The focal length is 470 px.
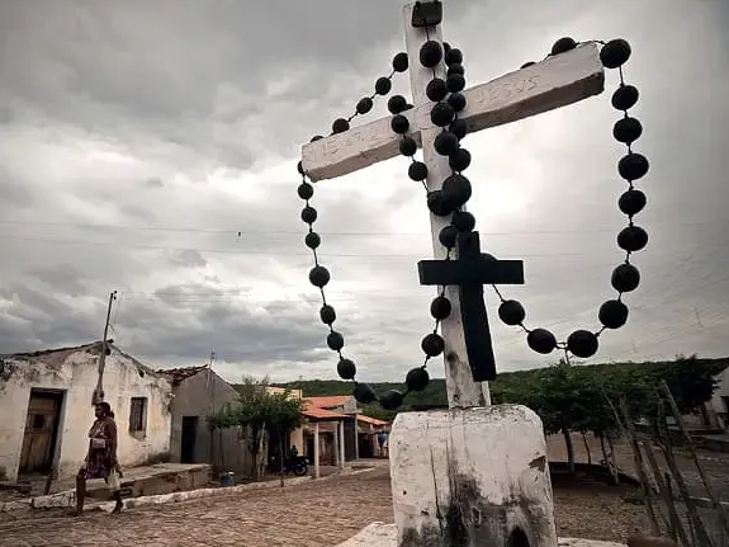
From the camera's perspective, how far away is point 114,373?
1818 cm

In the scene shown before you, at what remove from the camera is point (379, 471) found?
74.6ft

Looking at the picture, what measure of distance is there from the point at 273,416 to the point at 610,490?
1299cm

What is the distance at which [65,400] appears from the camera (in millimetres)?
16236

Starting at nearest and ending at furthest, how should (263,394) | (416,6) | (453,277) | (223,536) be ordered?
1. (453,277)
2. (416,6)
3. (223,536)
4. (263,394)

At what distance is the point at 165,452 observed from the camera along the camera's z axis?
19615 millimetres

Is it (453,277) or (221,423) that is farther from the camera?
(221,423)

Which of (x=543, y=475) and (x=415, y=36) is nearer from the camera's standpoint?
(x=543, y=475)

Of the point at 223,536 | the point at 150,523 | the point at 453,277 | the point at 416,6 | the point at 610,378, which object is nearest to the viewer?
the point at 453,277

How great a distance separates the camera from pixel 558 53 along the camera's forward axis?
10.7ft

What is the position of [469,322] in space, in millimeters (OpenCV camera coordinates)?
(661, 310, 2971)

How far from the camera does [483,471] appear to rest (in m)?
2.60

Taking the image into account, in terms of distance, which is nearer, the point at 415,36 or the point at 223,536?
the point at 415,36

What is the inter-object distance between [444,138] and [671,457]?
2803 mm

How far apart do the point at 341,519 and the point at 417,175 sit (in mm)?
7252

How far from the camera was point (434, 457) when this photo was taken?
8.86ft

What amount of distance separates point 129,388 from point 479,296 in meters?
19.1

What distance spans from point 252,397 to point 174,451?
393 centimetres

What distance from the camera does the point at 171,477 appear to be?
15.4 metres

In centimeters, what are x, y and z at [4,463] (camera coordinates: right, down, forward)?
(-1074, 567, 1407)

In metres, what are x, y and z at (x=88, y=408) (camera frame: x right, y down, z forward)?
(-9.89, 4.81, 16.89)

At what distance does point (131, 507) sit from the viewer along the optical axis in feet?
34.2

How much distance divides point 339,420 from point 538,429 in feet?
81.7
